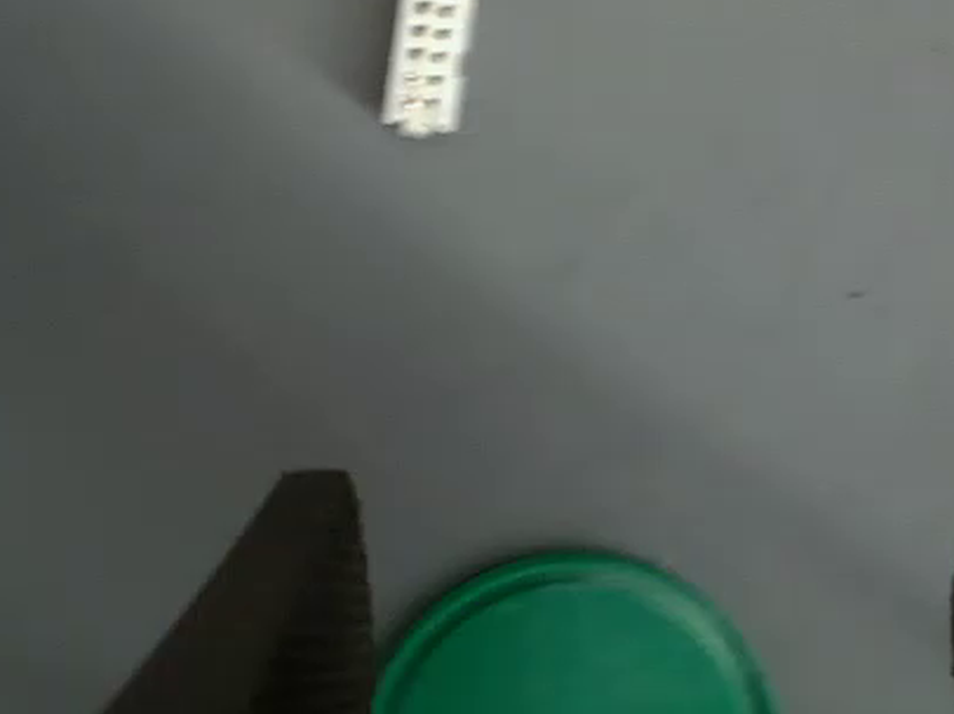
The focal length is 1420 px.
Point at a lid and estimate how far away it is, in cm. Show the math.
Location: (558, 640)
Endpoints: (400, 642), (741, 642)
Span in pixels = 741 - 400 = 341 px
Physical span ≈ 6.9 cm
Depth = focal length · physical span / span in pixels = 1420 · 6.9 / 341 = 28.7 cm
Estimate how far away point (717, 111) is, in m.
0.282
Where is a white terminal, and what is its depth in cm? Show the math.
Location: (433, 22)
Endpoints: (393, 47), (463, 56)
Span in pixels = √((463 - 393)² + (56 - 47)²) = 71 px
Physical span ≈ 1.2 cm
Depth = focal length · physical span / span in pixels = 1420 · 1.2 / 71 = 24.0 cm
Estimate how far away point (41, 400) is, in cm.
27.3
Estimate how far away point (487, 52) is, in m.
0.274
